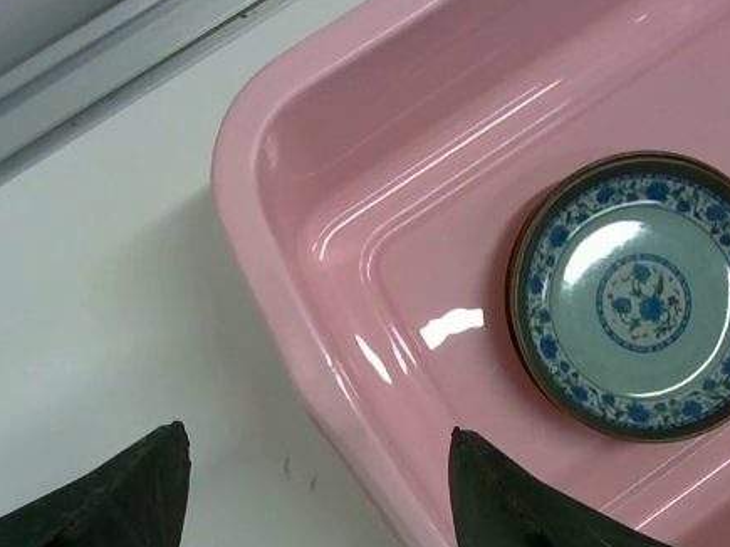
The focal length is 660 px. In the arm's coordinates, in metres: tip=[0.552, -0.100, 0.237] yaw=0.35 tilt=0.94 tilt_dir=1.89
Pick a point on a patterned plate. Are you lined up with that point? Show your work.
Patterned plate: pixel (650, 294)
Where the gripper would land if it went straight down: (324, 432)
Offset right in the image ≈ 0.176 m
Offset up in the image ≈ 0.068 m
Image right, in the arm's axes = (cos(yaw), sin(yaw)) = (cos(0.35), sin(0.35)) = (0.939, 0.343)
Image up, in the arm's axes = (-sin(yaw), cos(yaw)) = (-0.343, 0.939)
Move = offset right × image right + offset up × image up = 0.176 × (0.939, 0.343) + 0.068 × (-0.343, 0.939) = (0.142, 0.124) m
Target = tip + move = (0.552, -0.100) + (0.142, 0.124) = (0.694, 0.024) m
Distance to move = √(0.142² + 0.124²) = 0.189 m
Lined up (within 0.02 m)? 0.189 ≥ 0.02, so no
